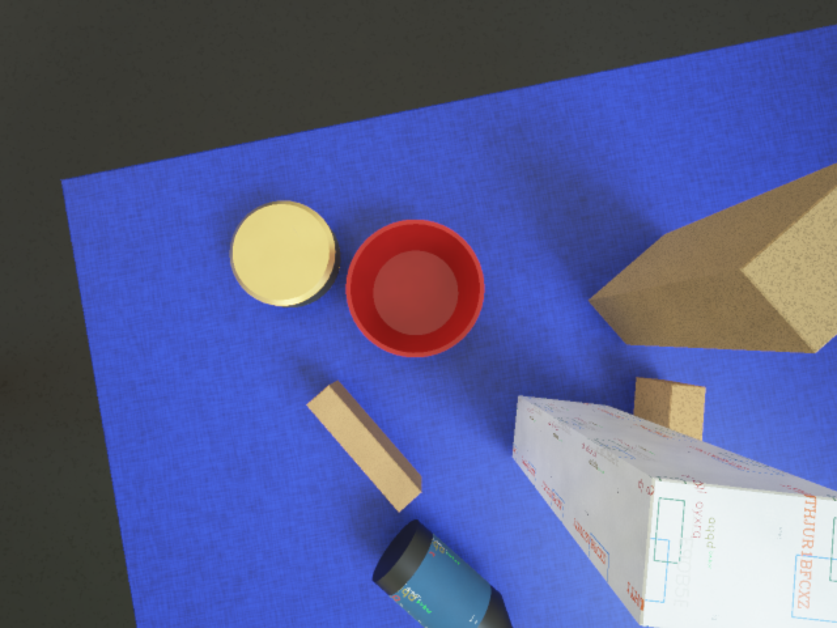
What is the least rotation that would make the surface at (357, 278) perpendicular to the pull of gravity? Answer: approx. 72 degrees
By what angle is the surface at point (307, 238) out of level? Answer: approx. 0 degrees
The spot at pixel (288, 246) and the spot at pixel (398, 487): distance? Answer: approx. 0.206 m
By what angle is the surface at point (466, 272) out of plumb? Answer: approx. 20 degrees
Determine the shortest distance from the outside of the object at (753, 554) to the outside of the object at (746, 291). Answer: approx. 0.054 m
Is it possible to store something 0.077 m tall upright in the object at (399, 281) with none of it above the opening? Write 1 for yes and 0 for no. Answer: 0
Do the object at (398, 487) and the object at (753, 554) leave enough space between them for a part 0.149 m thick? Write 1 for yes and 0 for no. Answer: 0
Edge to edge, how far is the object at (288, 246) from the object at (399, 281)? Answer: approx. 0.017 m
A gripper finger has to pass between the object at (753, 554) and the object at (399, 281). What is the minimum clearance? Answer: approx. 0.071 m
